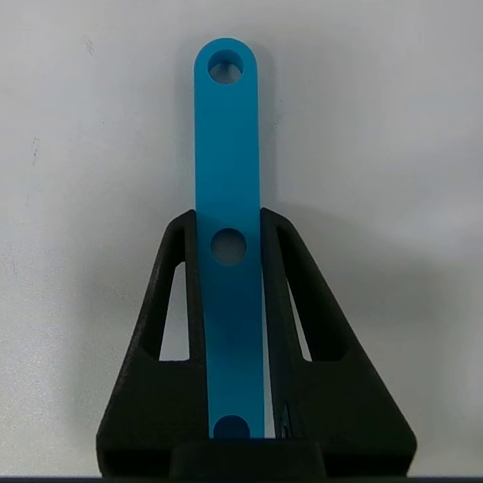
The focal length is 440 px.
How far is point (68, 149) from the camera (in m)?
0.126
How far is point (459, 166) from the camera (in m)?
0.122
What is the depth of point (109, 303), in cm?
12.4
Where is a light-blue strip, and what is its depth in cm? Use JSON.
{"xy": [226, 148], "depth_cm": 11.7}
